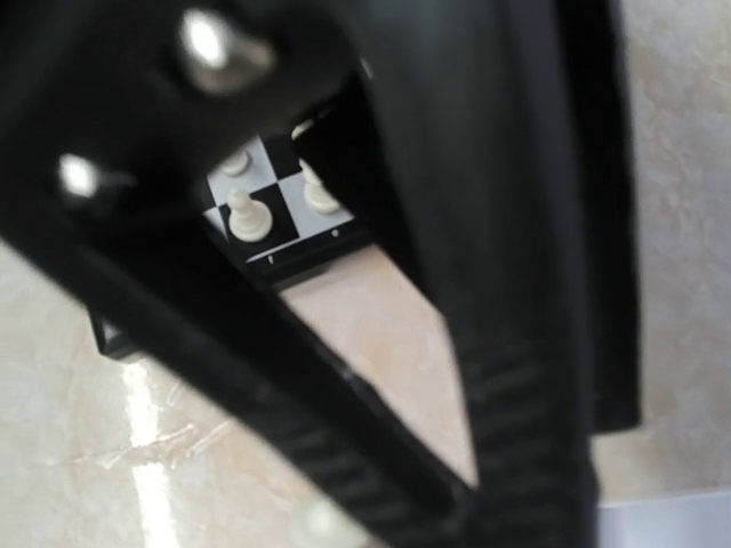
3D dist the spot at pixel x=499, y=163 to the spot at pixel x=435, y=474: 4 cm
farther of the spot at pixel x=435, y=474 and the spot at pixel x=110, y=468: The spot at pixel x=110, y=468
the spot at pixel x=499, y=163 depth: 4 cm
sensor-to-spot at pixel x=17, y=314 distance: 28 cm
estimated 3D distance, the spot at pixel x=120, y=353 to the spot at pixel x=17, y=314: 7 cm
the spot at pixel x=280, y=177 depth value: 28 cm
